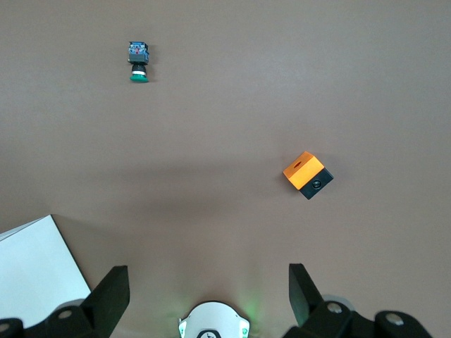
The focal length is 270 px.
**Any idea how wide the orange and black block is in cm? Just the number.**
8.8

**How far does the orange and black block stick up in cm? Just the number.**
7.7

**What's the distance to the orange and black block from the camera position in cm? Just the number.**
56.6

